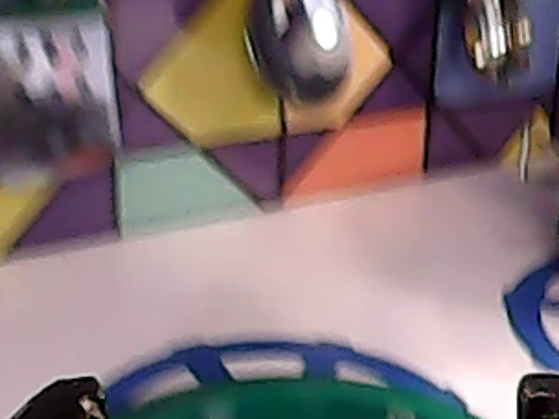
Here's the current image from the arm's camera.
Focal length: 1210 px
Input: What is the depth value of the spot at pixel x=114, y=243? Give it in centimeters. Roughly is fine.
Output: 40cm
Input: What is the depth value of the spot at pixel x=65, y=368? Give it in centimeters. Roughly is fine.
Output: 33cm
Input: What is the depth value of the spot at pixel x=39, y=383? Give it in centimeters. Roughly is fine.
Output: 33cm
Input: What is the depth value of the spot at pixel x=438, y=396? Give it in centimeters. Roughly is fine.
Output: 32cm
